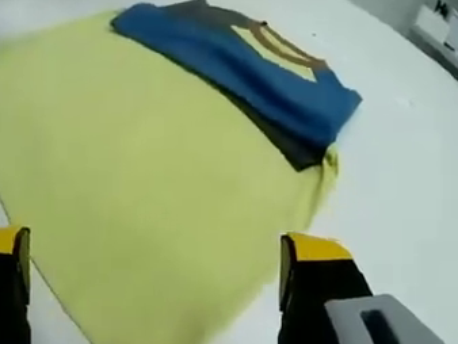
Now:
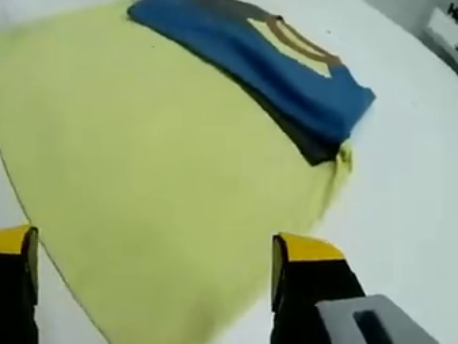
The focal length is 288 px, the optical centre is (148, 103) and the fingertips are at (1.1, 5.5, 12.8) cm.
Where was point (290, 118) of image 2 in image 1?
[275, 123]
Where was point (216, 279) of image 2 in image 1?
[210, 283]
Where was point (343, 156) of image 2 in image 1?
[329, 160]
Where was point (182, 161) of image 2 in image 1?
[167, 171]
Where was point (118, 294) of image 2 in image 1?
[107, 304]
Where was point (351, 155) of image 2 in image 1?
[337, 158]
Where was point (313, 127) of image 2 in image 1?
[299, 132]
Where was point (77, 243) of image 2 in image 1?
[65, 254]
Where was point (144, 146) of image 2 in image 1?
[129, 158]
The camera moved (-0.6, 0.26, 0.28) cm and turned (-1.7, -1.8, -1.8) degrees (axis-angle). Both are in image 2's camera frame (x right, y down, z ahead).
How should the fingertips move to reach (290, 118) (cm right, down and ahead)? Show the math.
Same point in image 1: (275, 123)
Lens distortion: too large to triangulate
Depth ≈ 26.0 cm
Right of the camera ≈ 14.0 cm
Down from the camera ≈ 1.5 cm
Offset = (right, down, depth) − fingertips = (14.0, 1.5, 26.0) − (1.1, 5.5, 12.8) = (12.9, -4.0, 13.2) cm
Between the fingers? no
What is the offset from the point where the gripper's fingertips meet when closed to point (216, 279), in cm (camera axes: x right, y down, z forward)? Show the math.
Same point in image 1: (210, 283)
Lens distortion: too large to triangulate
Depth ≈ 14.9 cm
Right of the camera ≈ 4.1 cm
Down from the camera ≈ 10.8 cm
Offset = (right, down, depth) − fingertips = (4.1, 10.8, 14.9) − (1.1, 5.5, 12.8) = (3.0, 5.3, 2.1) cm
Between the fingers? no
